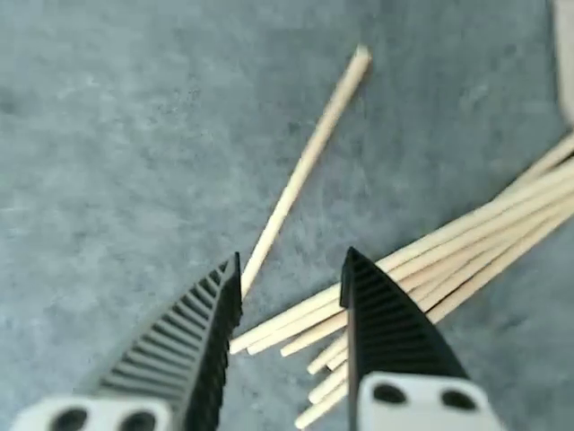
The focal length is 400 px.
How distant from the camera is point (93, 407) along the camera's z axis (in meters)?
0.07

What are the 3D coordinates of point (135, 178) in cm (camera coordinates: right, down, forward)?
(-7.2, -1.9, 19.4)

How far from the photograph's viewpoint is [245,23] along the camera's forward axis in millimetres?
183

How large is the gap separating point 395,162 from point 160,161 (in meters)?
0.11

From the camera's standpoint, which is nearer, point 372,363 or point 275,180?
point 372,363

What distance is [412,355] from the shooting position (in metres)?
0.09

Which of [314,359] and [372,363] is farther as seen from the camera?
[314,359]

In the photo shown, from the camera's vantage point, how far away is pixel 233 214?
0.19 metres

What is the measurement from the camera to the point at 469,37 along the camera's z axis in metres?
0.18

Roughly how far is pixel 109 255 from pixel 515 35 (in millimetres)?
213

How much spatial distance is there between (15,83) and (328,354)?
19.9 centimetres

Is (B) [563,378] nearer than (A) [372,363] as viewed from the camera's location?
No

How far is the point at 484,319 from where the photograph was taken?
195mm

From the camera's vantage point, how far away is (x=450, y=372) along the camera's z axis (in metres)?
0.08

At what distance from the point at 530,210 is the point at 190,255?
0.522 ft

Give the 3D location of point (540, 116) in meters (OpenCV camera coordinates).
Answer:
(0.113, -0.046, 0.181)

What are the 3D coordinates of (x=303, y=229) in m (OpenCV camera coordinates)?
(0.008, 0.005, 0.193)

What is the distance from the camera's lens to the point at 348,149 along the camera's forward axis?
188mm

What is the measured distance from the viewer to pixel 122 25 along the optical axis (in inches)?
7.35

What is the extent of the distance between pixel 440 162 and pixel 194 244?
0.402ft

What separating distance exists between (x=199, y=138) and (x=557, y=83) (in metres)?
0.16
